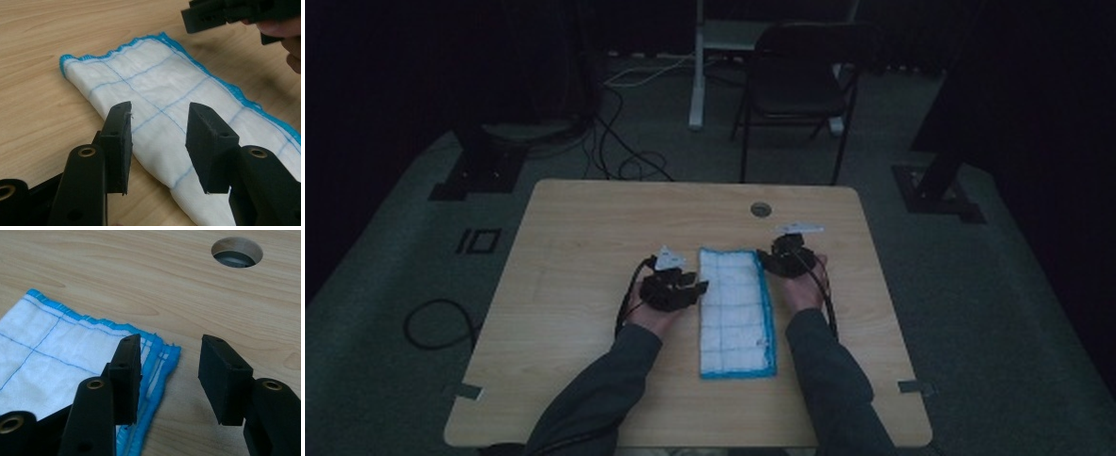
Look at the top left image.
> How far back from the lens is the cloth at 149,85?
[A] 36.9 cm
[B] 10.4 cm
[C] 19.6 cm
[C]
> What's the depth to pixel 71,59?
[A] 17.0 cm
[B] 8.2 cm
[A]
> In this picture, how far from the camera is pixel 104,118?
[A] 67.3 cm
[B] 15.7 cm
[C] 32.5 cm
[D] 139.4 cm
[B]
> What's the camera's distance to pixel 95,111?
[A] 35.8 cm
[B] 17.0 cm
[B]
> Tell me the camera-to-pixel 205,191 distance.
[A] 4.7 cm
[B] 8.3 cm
[B]
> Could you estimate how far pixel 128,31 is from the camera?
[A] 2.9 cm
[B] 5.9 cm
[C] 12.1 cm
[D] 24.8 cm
[D]
